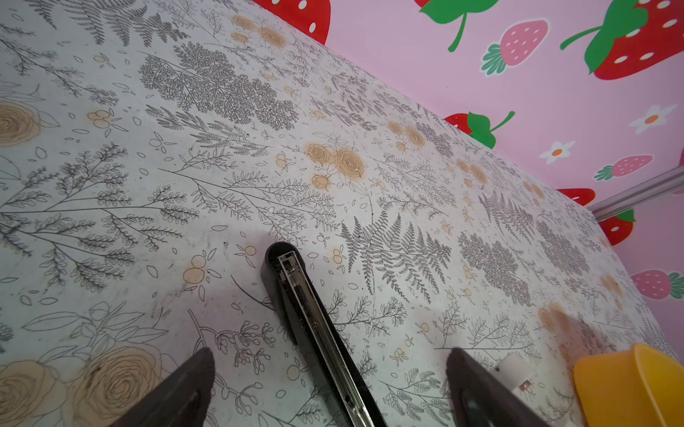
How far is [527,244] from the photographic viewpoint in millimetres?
402

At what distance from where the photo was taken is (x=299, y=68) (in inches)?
13.63

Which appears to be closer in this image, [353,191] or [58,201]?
[58,201]

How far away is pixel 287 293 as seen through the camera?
172 mm

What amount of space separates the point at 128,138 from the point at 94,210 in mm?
65

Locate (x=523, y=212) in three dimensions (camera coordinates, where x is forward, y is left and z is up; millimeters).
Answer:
(455, -364, 20)

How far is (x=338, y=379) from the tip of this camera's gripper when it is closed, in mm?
75

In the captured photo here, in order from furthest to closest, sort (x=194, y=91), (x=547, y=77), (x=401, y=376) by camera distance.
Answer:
(x=547, y=77) → (x=194, y=91) → (x=401, y=376)

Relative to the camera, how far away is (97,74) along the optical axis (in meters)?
0.206

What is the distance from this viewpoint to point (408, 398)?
19.4 cm

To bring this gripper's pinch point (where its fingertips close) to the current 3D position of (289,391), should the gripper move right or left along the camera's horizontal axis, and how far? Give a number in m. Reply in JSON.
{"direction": "left", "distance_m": 0.028}

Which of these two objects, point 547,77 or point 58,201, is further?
point 547,77

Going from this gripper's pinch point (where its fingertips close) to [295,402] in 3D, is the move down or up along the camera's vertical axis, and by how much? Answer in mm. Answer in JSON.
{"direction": "down", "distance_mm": 61}

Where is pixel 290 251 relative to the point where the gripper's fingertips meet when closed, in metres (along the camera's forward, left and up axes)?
(0.089, 0.031, 0.031)

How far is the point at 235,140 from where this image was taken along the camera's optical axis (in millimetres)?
237

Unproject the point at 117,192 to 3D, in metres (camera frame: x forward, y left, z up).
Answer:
(0.171, 0.155, 0.021)

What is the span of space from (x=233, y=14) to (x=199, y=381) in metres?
0.424

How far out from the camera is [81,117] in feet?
0.603

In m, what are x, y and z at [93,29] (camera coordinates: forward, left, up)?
(0.225, 0.225, 0.172)

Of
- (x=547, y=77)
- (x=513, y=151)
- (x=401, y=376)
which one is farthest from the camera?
(x=513, y=151)

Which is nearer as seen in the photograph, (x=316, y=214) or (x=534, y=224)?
(x=316, y=214)

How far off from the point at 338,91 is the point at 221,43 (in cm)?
16.3

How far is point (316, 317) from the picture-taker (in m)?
0.170

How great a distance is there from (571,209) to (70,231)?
0.869 metres

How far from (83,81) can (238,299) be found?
214mm

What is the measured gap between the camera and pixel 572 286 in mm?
404

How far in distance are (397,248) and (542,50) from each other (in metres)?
0.453
